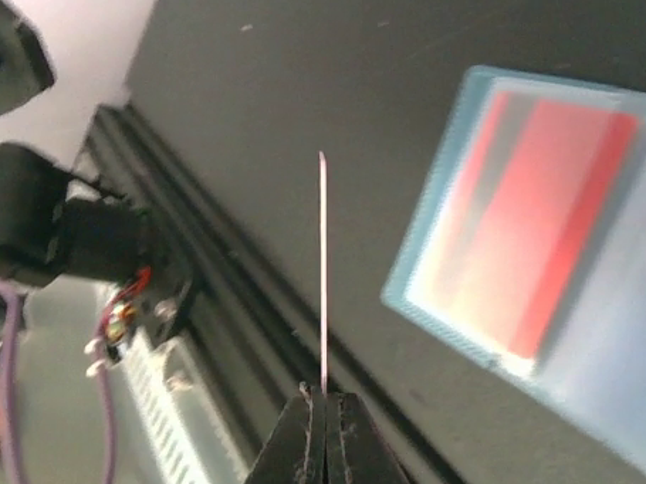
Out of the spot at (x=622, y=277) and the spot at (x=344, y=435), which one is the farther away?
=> Farther: the spot at (x=622, y=277)
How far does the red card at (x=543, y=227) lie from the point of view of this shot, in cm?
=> 18.6 centimetres, roughly.
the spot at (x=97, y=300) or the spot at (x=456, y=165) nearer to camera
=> The spot at (x=456, y=165) is closer.
